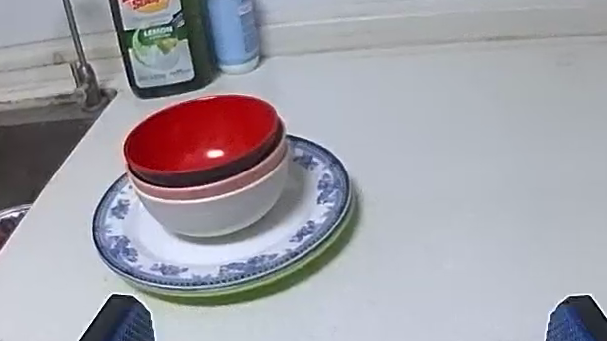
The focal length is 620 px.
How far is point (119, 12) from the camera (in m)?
0.673
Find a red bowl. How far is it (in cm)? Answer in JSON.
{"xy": [199, 141], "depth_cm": 47.4}
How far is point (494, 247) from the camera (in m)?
0.432
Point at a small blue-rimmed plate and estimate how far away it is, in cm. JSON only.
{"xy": [138, 248], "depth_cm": 43.2}
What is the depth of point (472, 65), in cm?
72.2
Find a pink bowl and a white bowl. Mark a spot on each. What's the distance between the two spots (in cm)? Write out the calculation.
Pink bowl: pixel (271, 163), depth ≈ 42.1 cm
White bowl: pixel (210, 217), depth ≈ 41.2 cm
Difference across the image ≈ 5.6 cm
Depth difference = 42.1 - 41.2 = 0.9 cm
Straight-line distance = sqrt(difference across the image^2 + depth difference^2) = sqrt(5.6^2 + 0.9^2) = 5.7 cm
